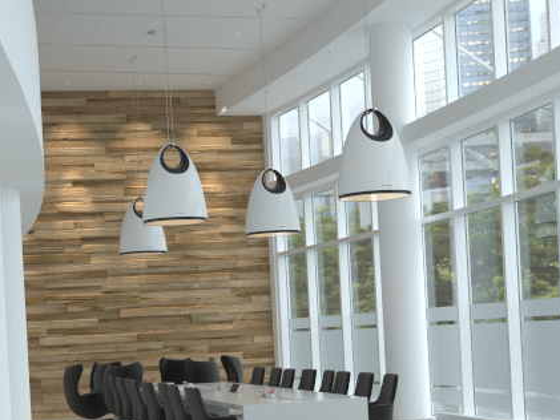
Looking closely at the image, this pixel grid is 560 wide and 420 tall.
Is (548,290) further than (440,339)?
No

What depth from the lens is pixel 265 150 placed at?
25296 mm

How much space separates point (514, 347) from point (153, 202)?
517 centimetres

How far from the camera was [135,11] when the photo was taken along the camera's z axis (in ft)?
62.0

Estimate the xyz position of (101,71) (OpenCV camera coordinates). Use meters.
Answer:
(-3.42, -2.64, 22.85)

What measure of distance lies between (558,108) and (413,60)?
5042 millimetres

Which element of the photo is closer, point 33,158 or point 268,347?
point 33,158

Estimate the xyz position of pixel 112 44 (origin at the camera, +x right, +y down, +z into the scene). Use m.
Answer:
(-2.93, -2.87, 20.90)

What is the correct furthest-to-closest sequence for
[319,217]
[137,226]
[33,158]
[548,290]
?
[319,217] → [137,226] → [548,290] → [33,158]

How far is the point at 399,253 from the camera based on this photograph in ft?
59.1

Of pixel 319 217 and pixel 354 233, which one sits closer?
pixel 354 233

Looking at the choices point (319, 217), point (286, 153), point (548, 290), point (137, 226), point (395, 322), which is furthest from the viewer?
point (286, 153)

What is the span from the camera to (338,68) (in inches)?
840

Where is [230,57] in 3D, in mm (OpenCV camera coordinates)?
(-930, -2818, 22446)

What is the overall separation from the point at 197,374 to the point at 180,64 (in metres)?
6.15

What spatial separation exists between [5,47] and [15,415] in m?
5.67

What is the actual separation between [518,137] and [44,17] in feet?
25.6

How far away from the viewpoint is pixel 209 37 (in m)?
20.9

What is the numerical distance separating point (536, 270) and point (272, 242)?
10239 mm

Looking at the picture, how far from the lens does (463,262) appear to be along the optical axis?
57.2ft

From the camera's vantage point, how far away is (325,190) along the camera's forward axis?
23.0m

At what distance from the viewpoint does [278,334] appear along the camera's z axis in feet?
81.3

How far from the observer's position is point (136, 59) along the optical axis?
72.4 feet
